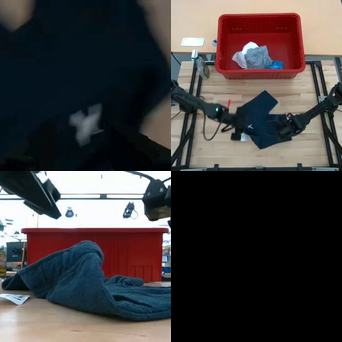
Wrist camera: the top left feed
TCP approach distance the white logo at (85, 125) ... 92mm
